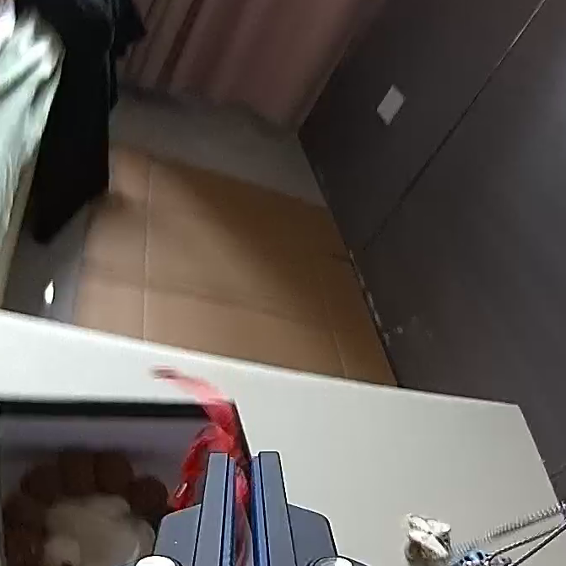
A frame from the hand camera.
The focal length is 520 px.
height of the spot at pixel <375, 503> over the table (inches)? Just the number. 0.0
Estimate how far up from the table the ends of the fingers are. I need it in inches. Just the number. 4.7
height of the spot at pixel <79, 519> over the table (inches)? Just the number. 0.7
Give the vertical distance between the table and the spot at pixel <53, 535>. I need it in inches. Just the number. 0.7
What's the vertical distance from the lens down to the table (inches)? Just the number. 9.0
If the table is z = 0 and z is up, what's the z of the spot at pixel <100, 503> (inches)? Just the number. 0.6
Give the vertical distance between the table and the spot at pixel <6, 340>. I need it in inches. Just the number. 0.0
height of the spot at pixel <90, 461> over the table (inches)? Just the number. 0.8
